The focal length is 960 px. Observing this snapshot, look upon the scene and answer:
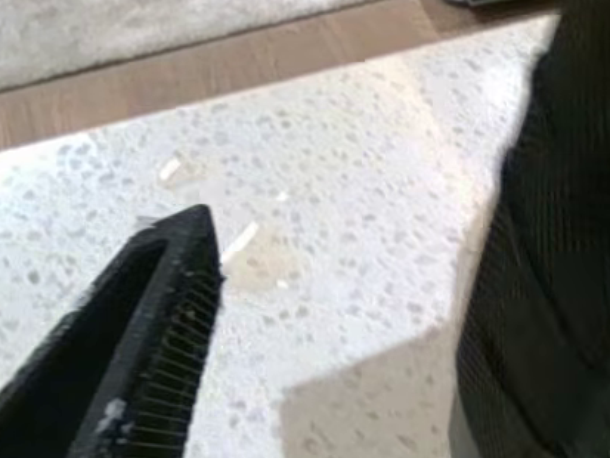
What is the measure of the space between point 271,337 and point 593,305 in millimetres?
156

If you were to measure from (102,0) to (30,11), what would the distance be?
0.125 m

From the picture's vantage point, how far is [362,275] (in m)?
0.271

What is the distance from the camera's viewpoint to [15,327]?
0.266 metres

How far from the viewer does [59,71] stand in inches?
66.93

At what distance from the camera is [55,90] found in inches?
65.56

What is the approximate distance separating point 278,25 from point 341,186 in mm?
1494

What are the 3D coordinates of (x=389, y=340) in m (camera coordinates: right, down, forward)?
(0.023, 0.030, 0.254)

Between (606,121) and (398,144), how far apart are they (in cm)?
20.7

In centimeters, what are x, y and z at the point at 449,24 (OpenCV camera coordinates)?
(26.1, -36.3, 169.2)

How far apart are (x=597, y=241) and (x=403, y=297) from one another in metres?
0.159

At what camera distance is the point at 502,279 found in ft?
0.413

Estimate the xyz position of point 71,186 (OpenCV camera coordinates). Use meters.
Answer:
(-0.069, -0.012, 0.306)

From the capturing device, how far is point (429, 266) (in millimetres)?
272

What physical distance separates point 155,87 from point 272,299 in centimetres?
141.5

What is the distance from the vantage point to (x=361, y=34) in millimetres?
1715

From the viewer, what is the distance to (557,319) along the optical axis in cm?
11.6

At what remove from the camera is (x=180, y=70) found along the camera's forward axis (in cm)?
168.3
